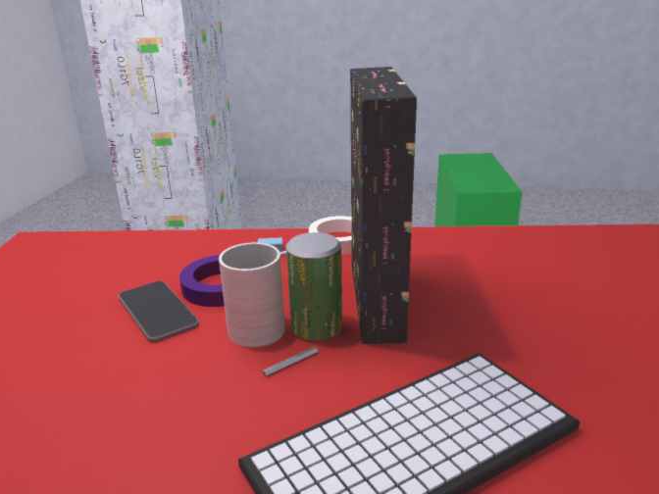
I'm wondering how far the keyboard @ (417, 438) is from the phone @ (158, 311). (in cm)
40

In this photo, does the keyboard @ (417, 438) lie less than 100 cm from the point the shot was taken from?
yes

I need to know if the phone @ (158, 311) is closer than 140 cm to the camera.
yes

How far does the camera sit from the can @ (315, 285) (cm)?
67

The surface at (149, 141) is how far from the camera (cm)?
171

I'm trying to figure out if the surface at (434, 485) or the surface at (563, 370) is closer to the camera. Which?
surface at (434, 485)

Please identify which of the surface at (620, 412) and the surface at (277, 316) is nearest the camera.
surface at (620, 412)

